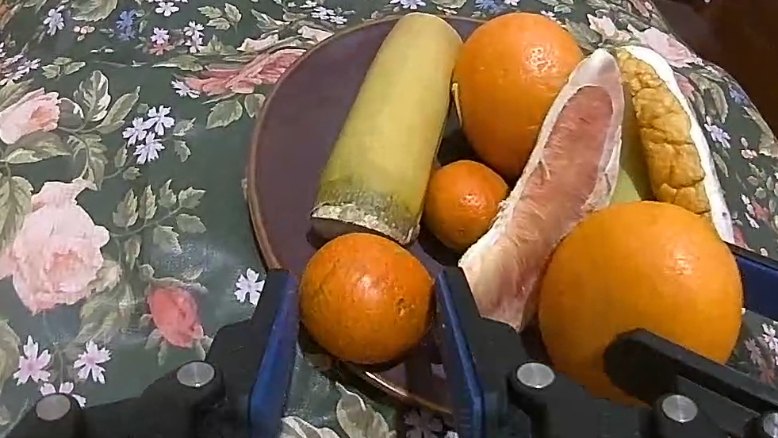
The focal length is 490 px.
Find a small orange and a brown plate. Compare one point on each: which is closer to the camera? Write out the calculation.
Small orange: at (362, 290), depth: about 12.0 cm
Brown plate: at (297, 129), depth: about 18.4 cm
Compare the depths: 12.0 < 18.4
Closer: small orange
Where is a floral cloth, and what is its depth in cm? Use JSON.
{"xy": [19, 222], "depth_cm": 13.7}
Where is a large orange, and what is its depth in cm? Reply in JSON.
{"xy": [636, 265], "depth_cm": 10.9}
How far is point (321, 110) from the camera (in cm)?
19.4
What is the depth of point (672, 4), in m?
1.886
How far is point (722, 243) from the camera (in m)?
0.111
